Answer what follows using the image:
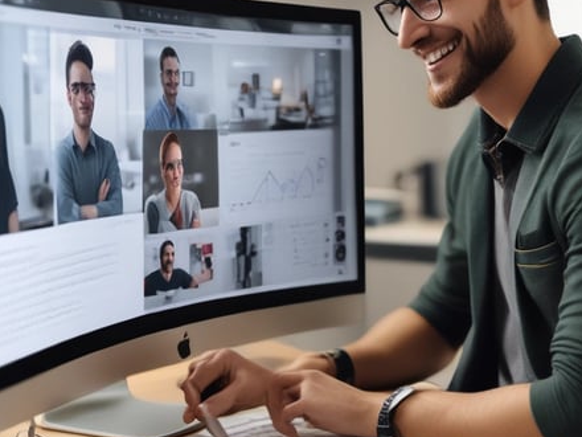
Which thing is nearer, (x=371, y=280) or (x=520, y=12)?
(x=520, y=12)

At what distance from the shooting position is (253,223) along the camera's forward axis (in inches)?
56.2

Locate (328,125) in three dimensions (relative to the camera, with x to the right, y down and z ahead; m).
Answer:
(0.05, -0.12, 1.51)

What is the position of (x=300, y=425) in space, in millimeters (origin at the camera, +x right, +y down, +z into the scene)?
(12, 250, 1383)

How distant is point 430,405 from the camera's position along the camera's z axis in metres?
1.27

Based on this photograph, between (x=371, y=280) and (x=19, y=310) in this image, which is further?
(x=371, y=280)

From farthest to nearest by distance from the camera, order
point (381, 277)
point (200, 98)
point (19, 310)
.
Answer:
point (381, 277)
point (200, 98)
point (19, 310)

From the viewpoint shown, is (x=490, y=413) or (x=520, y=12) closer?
(x=490, y=413)

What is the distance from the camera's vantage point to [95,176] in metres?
1.20

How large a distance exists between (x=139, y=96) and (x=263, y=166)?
23cm

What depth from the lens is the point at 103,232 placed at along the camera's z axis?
121 centimetres

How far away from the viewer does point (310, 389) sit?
1323 millimetres

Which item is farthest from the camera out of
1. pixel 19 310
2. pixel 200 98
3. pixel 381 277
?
pixel 381 277

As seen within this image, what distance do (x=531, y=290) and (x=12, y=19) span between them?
69cm

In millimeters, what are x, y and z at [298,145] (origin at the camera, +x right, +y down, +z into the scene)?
(9, -95, 1470)

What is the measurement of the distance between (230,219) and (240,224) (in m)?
0.02

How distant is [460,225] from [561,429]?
0.51 meters

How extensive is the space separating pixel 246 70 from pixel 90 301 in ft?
1.23

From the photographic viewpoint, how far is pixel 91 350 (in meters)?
1.21

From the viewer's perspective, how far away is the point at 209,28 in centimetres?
136

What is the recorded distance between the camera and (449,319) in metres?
1.68

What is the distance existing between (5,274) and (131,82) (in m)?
0.30

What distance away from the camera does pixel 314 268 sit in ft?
4.96
